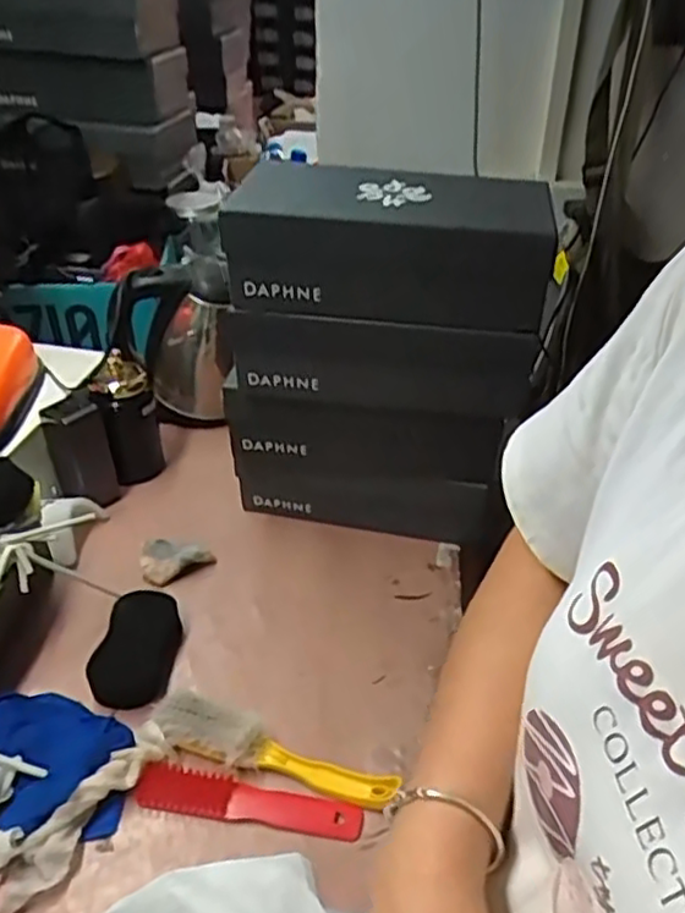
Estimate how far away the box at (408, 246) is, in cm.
73.9
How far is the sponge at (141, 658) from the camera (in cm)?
77.1
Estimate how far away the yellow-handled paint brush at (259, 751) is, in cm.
68.0
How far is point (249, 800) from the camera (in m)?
0.651
